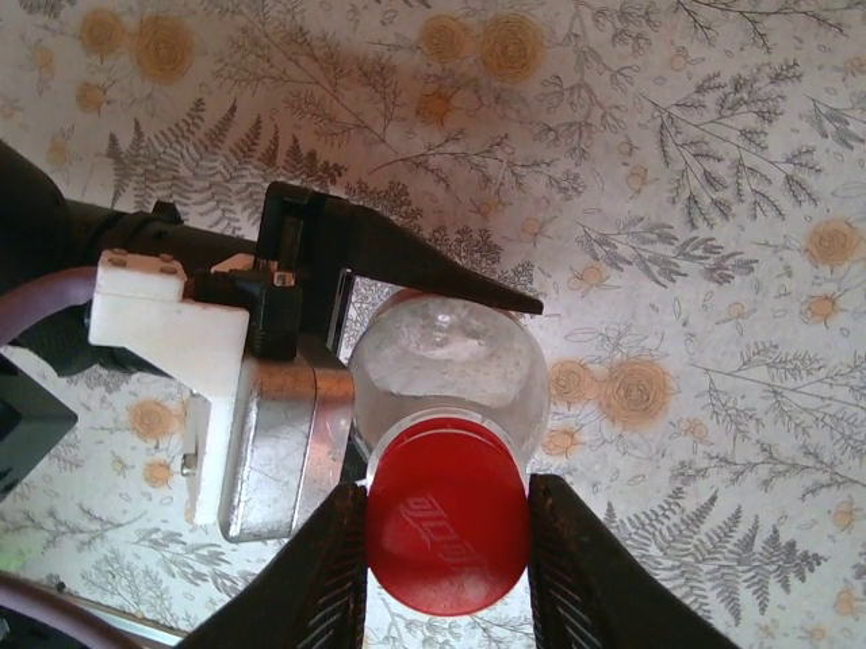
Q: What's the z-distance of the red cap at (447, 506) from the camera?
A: 8.5 cm.
